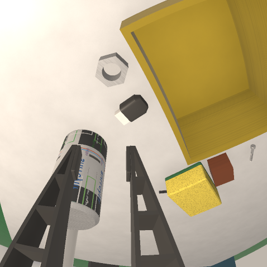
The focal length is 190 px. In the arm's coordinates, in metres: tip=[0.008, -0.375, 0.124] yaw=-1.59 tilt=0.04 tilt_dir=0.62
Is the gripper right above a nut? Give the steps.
Nut: at (109, 78)
Going straight down, the gripper lands at: (113, 86)
Offset right in the image ≈ -0.004 m
Offset up in the image ≈ 0.007 m
Image right, in the arm's axes = (cos(yaw), sin(yaw)) = (cos(-1.59), sin(-1.59)) = (-0.019, -1.000)
Image up, in the arm's axes = (-sin(yaw), cos(yaw)) = (1.000, -0.019)
Move = offset right × image right + offset up × image up = -0.004 × (-0.019, -1.000) + 0.007 × (1.000, -0.019) = (0.007, 0.004) m
New position = tip + move = (0.008, -0.375) + (0.007, 0.004) = (0.015, -0.371) m
Length of the move = √(0.007² + 0.004²) = 0.008 m
Lined up (within 0.02 m)? 0.008 < 0.02, so yes
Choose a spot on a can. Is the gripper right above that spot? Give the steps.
Can: at (87, 178)
Going straight down, the gripper lands at: (113, 86)
Offset right in the image ≈ -0.025 m
Offset up in the image ≈ -0.076 m
Image right, in the arm's axes = (cos(yaw), sin(yaw)) = (cos(-1.59), sin(-1.59)) = (-0.019, -1.000)
Image up, in the arm's axes = (-sin(yaw), cos(yaw)) = (1.000, -0.019)
Move = offset right × image right + offset up × image up = -0.025 × (-0.019, -1.000) + (-0.076) × (1.000, -0.019) = (-0.076, 0.026) m
New position = tip + move = (0.008, -0.375) + (-0.076, 0.026) = (-0.068, -0.349) m
Length of the move = √((-0.076)² + 0.026²) = 0.080 m
Lined up (within 0.02 m)? 0.080 ≥ 0.02, so no
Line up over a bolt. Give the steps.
Bolt: at (252, 152)
Going straight down, the gripper lands at: (113, 86)
Offset right in the image ≈ 0.237 m
Offset up in the image ≈ -0.106 m
Image right, in the arm's axes = (cos(yaw), sin(yaw)) = (cos(-1.59), sin(-1.59)) = (-0.019, -1.000)
Image up, in the arm's axes = (-sin(yaw), cos(yaw)) = (1.000, -0.019)
Move = offset right × image right + offset up × image up = 0.237 × (-0.019, -1.000) + (-0.106) × (1.000, -0.019) = (-0.111, -0.235) m
New position = tip + move = (0.008, -0.375) + (-0.111, -0.235) = (-0.103, -0.610) m
Length of the move = √((-0.111)² + (-0.235)²) = 0.260 m
Already lined up (within 0.02 m)? 0.260 ≥ 0.02, so no
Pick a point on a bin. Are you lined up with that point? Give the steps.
Bin: at (212, 70)
Going straight down, the gripper lands at: (113, 86)
Offset right in the image ≈ 0.117 m
Offset up in the image ≈ 0.022 m
Image right, in the arm's axes = (cos(yaw), sin(yaw)) = (cos(-1.59), sin(-1.59)) = (-0.019, -1.000)
Image up, in the arm's axes = (-sin(yaw), cos(yaw)) = (1.000, -0.019)
Move = offset right × image right + offset up × image up = 0.117 × (-0.019, -1.000) + 0.022 × (1.000, -0.019) = (0.020, -0.117) m
New position = tip + move = (0.008, -0.375) + (0.020, -0.117) = (0.028, -0.492) m
Length of the move = √(0.020² + (-0.117)²) = 0.119 m
Lined up (within 0.02 m)? 0.119 ≥ 0.02, so no
